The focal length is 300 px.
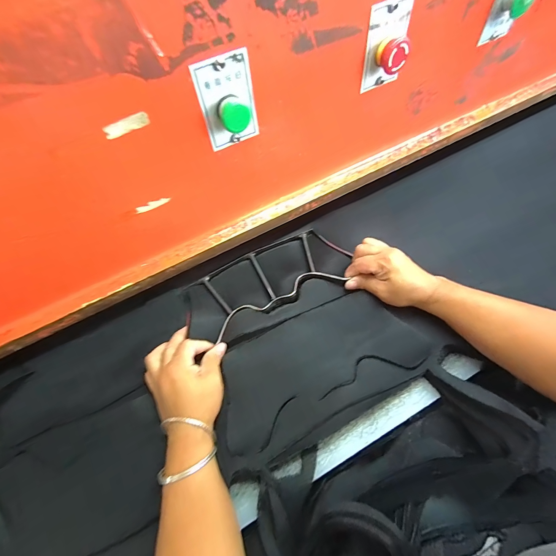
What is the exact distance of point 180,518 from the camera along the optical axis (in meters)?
0.282

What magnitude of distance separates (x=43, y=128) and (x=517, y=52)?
67.8cm

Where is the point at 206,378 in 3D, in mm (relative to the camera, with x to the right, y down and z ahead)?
(-85, 120, 354)

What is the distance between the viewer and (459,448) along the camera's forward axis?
0.371 meters

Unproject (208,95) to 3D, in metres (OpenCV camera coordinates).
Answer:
(-0.071, -0.187, 0.303)

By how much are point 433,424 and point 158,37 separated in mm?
529

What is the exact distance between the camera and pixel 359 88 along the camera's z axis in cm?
38.5

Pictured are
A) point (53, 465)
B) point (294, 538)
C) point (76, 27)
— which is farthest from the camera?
point (53, 465)

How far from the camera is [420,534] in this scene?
0.990 ft

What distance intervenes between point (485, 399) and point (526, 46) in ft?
1.815

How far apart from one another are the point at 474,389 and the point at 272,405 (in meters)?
0.246

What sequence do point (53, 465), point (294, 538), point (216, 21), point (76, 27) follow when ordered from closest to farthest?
point (76, 27)
point (216, 21)
point (294, 538)
point (53, 465)

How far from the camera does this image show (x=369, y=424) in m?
0.379

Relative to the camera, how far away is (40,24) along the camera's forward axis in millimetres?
212

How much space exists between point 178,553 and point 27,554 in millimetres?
186

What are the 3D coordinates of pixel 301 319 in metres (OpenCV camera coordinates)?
(0.033, 0.059, 0.424)

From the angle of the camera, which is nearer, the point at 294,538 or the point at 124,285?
the point at 294,538

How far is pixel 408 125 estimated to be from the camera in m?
0.502

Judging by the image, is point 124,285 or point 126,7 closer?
point 126,7

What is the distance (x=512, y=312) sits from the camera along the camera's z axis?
35.2 centimetres

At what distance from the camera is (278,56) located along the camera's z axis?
0.309 meters

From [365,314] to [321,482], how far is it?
0.709ft

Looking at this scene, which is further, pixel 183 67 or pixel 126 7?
pixel 183 67
